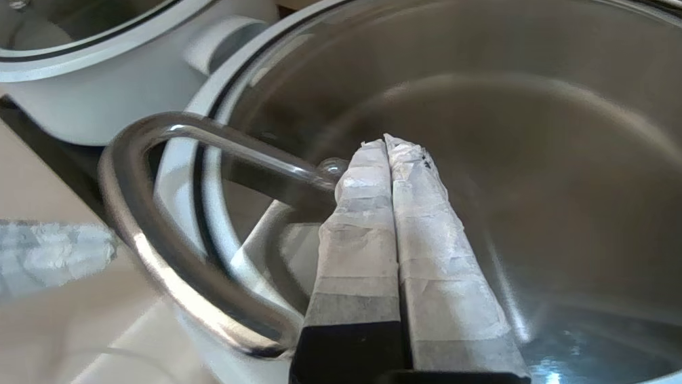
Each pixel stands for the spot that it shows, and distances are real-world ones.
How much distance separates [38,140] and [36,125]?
0.04 metres

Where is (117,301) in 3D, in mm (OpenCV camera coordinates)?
(-181, 88, 356)

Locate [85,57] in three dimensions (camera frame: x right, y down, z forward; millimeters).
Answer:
(-226, -119, 380)

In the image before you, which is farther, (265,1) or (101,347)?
(265,1)

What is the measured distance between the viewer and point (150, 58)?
0.40 meters

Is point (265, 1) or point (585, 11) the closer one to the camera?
point (585, 11)

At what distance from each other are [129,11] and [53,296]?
0.37 metres

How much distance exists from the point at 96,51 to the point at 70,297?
213mm

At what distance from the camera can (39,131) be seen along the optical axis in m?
0.53

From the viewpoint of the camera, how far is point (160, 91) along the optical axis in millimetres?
430

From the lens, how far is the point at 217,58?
1.321 ft

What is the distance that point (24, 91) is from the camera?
42.7 cm

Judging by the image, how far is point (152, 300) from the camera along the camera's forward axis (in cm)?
34.8

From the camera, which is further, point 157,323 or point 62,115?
point 62,115

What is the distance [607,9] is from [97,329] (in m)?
0.44

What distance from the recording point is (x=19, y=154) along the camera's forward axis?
51.3 cm

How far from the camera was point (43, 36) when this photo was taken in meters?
0.47

